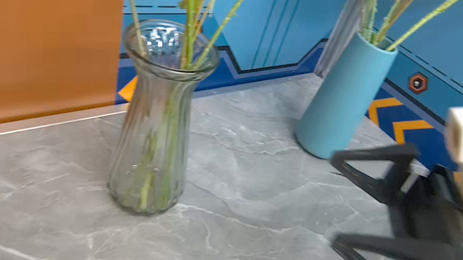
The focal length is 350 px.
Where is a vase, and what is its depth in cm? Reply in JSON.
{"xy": [146, 182], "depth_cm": 42.8}
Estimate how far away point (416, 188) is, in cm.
33.8
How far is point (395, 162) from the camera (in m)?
0.334
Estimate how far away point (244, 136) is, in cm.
63.9
